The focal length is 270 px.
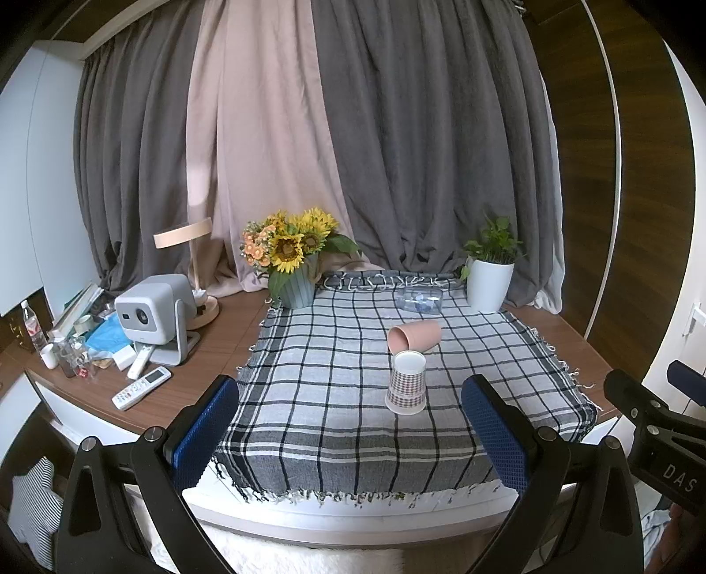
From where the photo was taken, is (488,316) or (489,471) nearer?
(489,471)

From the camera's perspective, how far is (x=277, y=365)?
1.785ft

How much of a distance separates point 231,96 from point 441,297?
859 mm

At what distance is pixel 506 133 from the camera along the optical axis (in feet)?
1.936

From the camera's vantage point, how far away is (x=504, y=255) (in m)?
0.654

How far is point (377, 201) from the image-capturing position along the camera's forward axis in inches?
29.82

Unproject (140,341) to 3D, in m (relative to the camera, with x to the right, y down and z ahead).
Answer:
(-0.490, 0.097, 0.489)

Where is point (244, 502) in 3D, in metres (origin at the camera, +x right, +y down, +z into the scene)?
(-0.222, 0.425, 0.418)

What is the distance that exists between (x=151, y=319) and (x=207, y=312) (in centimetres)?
25.0

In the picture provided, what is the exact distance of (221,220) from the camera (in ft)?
2.691

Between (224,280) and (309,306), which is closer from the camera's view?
(309,306)

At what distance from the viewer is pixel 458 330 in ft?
2.119

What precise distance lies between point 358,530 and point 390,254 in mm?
801

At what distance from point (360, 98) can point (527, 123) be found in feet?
1.559

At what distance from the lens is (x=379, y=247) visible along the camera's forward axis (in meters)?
0.883

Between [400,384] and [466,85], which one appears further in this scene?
[466,85]

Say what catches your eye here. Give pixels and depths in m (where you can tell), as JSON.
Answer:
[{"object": "clear glass cup", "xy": [419, 300]}, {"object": "pink cup", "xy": [415, 337], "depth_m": 0.528}, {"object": "plaid cloth", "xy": [336, 420], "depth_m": 0.415}, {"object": "checked paper cup", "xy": [407, 383], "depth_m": 0.399}, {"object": "white plant pot", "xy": [489, 285], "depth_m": 0.672}, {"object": "sunflower vase", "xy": [297, 283]}]

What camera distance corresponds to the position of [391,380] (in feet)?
1.392
